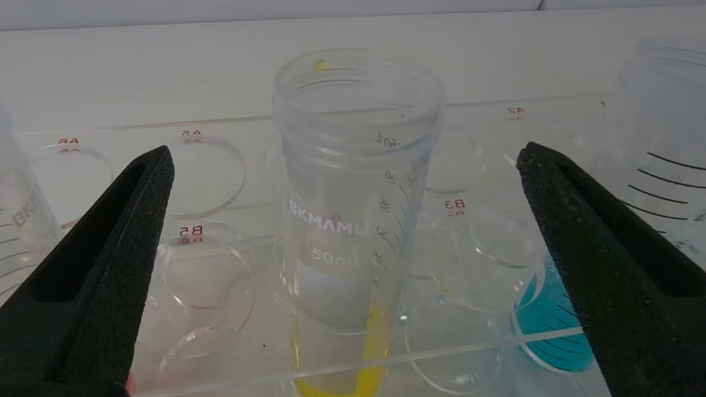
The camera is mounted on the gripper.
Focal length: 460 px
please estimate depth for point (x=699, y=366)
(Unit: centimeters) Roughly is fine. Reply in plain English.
Point (x=699, y=366) appears at a camera distance of 7 centimeters.
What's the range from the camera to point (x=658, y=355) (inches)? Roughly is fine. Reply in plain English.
Point (x=658, y=355) sits 3 inches from the camera.
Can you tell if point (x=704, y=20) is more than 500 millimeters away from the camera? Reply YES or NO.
NO
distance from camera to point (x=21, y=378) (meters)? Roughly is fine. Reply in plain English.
The depth of point (x=21, y=378) is 0.06 meters.
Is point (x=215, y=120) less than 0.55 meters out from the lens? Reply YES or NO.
YES
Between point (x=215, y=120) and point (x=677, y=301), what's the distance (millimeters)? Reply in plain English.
As the crow flies, point (x=215, y=120) to point (x=677, y=301) is 211 millimeters.
